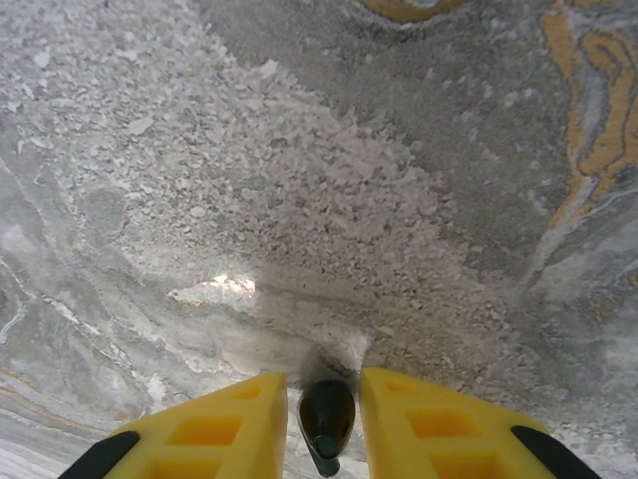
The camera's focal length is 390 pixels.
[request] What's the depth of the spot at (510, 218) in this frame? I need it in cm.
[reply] 7 cm
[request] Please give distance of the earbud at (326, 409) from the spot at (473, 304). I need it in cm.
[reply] 4 cm
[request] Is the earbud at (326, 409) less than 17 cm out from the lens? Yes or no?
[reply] yes
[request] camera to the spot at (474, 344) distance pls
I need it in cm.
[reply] 8 cm
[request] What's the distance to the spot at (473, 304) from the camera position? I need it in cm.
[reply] 8 cm
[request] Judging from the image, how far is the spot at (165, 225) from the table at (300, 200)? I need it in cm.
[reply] 3 cm
